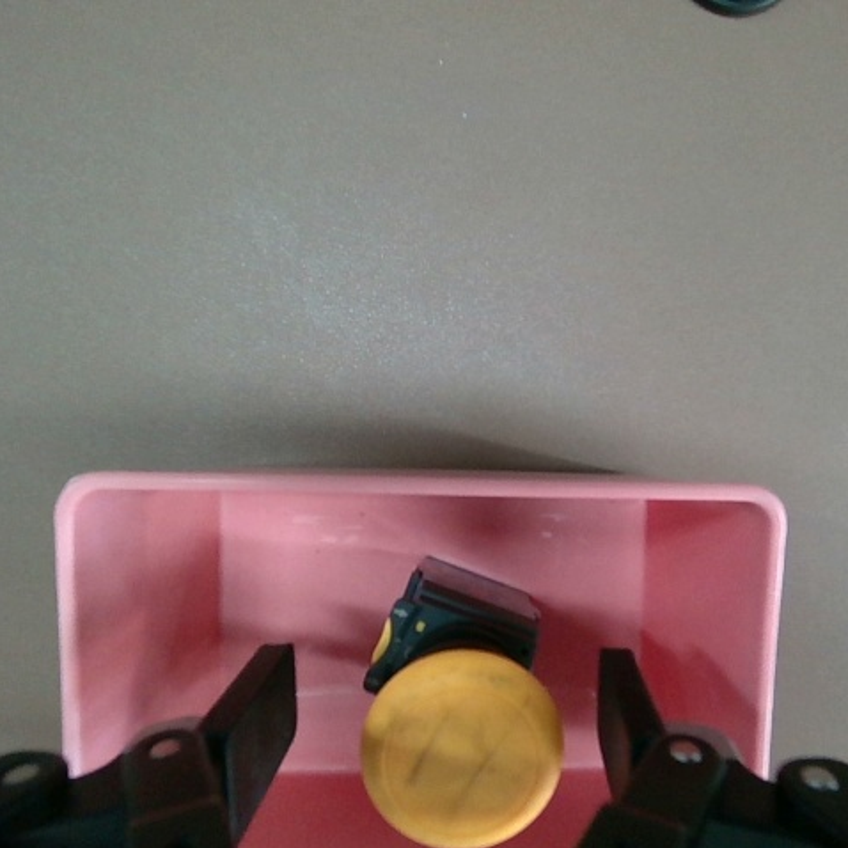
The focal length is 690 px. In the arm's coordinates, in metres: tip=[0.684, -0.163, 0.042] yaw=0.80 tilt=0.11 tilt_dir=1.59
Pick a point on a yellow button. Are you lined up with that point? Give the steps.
Yellow button: pixel (460, 747)
Spot straight below the gripper: (452, 678)
Error right in the image ≈ 0.001 m
Error up in the image ≈ 0.002 m
Image right, in the arm's axes = (cos(yaw), sin(yaw)) = (cos(0.80), sin(0.80)) = (0.697, 0.717)
Image up, in the arm's axes = (-sin(yaw), cos(yaw)) = (-0.717, 0.697)
Move = error right × image right + error up × image up = 0.001 × (0.697, 0.717) + 0.002 × (-0.717, 0.697) = (-0.001, 0.002) m
New position = tip + move = (0.684, -0.163) + (-0.001, 0.002) = (0.683, -0.161) m
Distance to move = √((-0.001)² + 0.002²) = 0.002 m
Lined up (within 0.02 m)? 0.002 < 0.02, so yes
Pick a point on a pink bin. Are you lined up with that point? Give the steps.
Pink bin: pixel (423, 486)
Spot straight below the gripper: (452, 678)
Error right in the image ≈ -0.006 m
Error up in the image ≈ 0.049 m
Image right, in the arm's axes = (cos(yaw), sin(yaw)) = (cos(0.80), sin(0.80)) = (0.697, 0.717)
Image up, in the arm's axes = (-sin(yaw), cos(yaw)) = (-0.717, 0.697)
Move = error right × image right + error up × image up = -0.006 × (0.697, 0.717) + 0.049 × (-0.717, 0.697) = (-0.039, 0.030) m
New position = tip + move = (0.684, -0.163) + (-0.039, 0.030) = (0.645, -0.133) m
Distance to move = √((-0.039)² + 0.030²) = 0.049 m
Lined up (within 0.02 m)? 0.049 ≥ 0.02, so no
